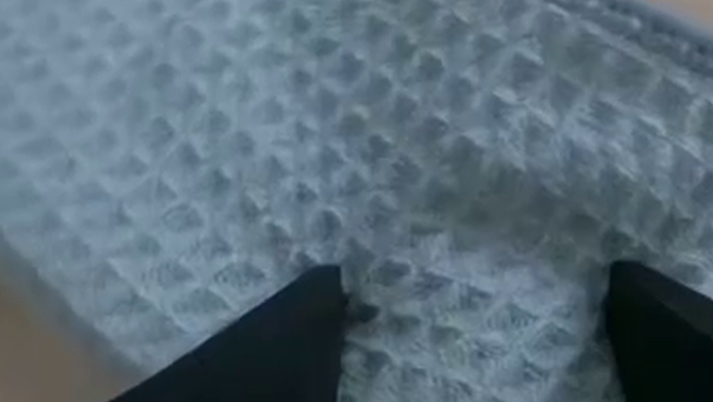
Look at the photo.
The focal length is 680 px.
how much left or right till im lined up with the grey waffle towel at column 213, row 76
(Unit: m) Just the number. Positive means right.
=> -0.050
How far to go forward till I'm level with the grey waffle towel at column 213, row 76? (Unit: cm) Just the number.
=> 3.4
